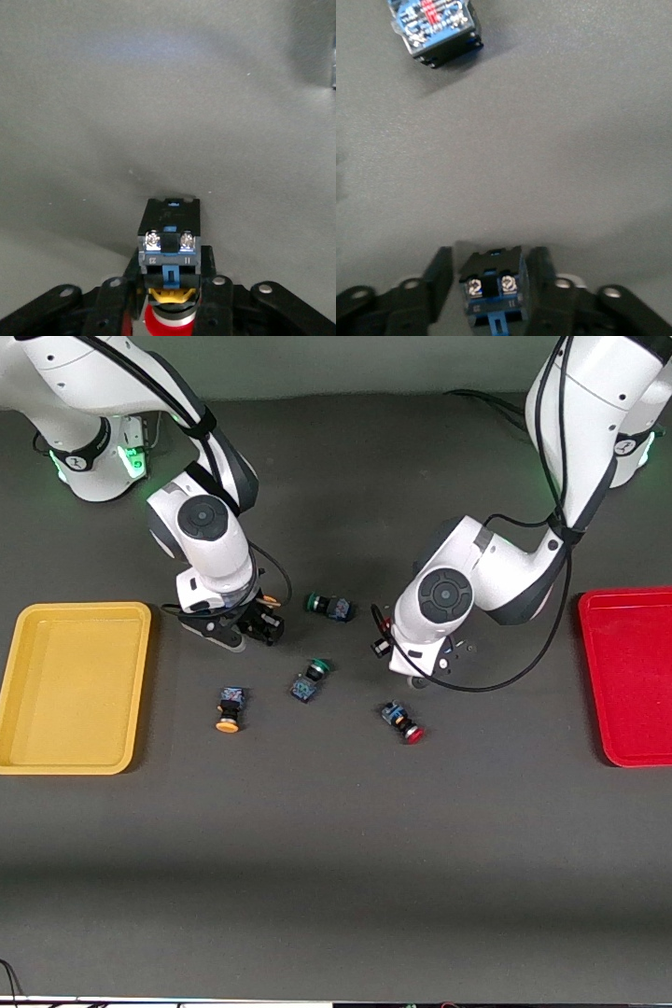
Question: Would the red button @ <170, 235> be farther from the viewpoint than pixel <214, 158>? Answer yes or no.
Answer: no

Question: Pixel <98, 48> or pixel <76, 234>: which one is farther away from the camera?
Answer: pixel <76, 234>

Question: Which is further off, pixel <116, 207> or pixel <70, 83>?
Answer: pixel <116, 207>

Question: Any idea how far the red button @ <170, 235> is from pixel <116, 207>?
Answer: roughly 0.053 m

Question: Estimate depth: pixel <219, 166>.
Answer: roughly 0.144 m

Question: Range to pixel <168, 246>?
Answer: roughly 0.122 m

